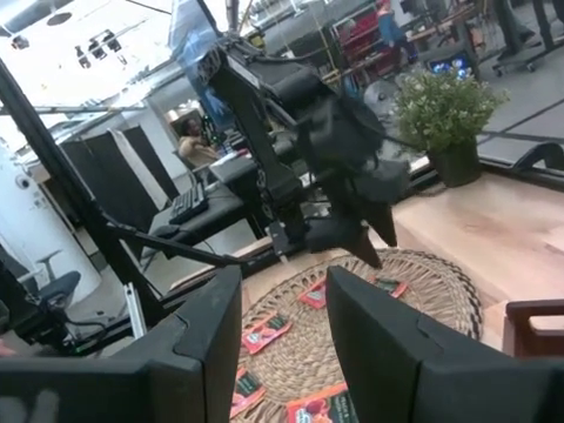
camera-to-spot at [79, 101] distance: 3.94 meters.
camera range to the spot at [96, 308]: 3.30 meters.
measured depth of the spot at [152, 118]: 4.16 meters.
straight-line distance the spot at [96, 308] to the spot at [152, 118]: 2.11 meters.
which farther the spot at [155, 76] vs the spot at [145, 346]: The spot at [155, 76].
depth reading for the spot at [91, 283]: 3.60 meters.
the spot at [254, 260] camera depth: 0.81 meters.
